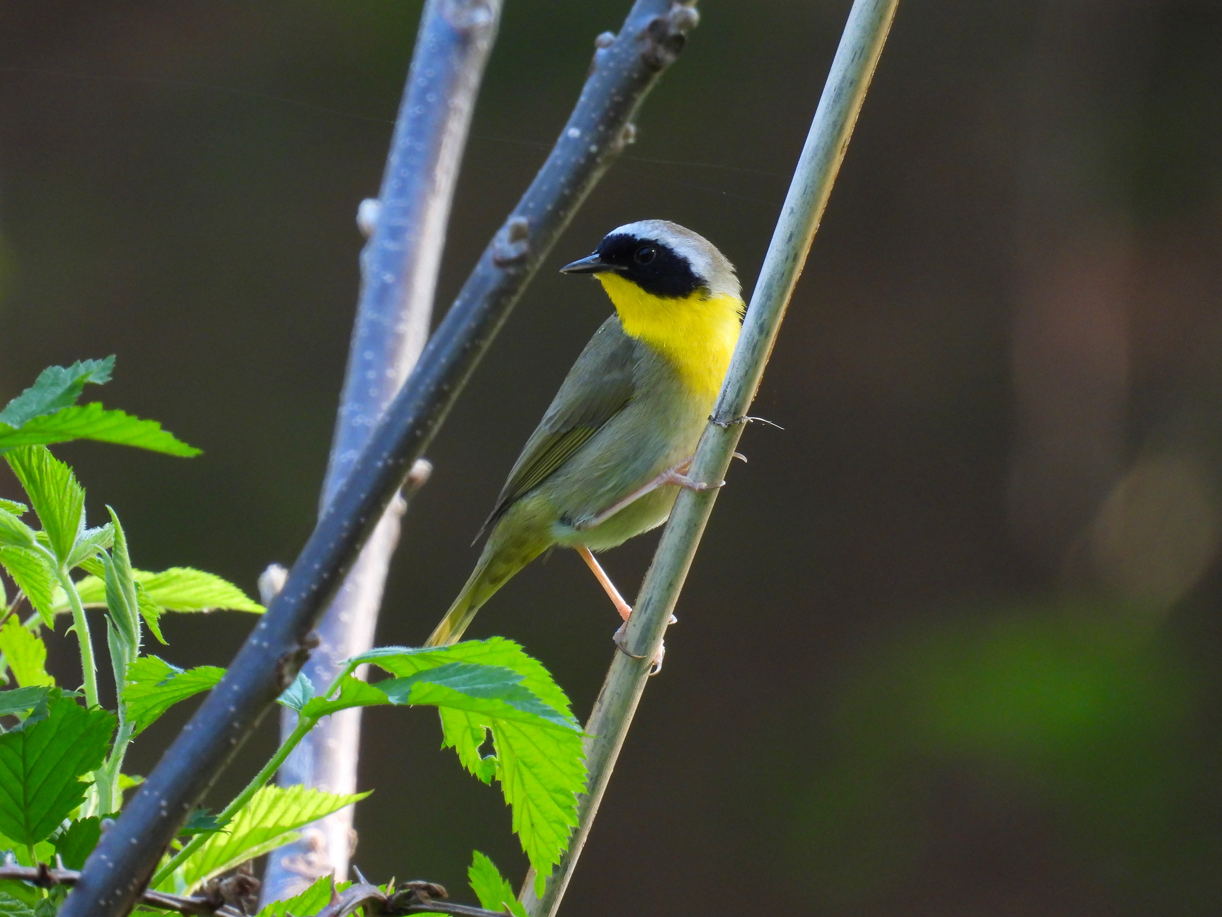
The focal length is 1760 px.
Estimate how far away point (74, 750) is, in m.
0.331
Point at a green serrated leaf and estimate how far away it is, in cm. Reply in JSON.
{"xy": [513, 732], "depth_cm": 34.7}
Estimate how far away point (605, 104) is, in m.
0.320
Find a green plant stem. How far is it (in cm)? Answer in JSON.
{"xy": [238, 799], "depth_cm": 34.0}
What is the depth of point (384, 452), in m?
0.320
